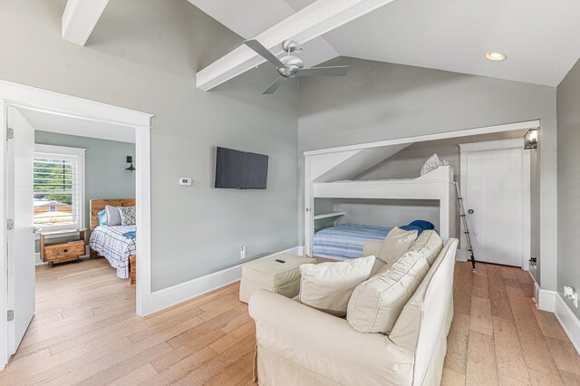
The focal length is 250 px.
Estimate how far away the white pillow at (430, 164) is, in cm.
368.8
